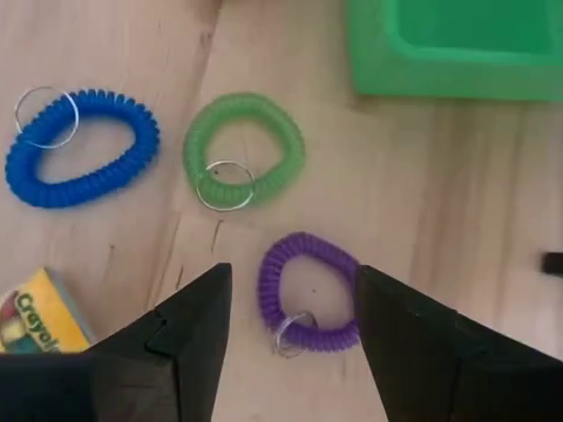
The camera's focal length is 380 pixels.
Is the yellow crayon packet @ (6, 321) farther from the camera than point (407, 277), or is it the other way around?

Point (407, 277)

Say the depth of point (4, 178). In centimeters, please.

About 14.4 cm

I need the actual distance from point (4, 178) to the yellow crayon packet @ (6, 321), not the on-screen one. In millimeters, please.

About 57 mm

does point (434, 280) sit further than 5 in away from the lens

Yes

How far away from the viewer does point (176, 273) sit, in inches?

About 6.1 in

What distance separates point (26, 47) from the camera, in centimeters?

About 15.2 cm

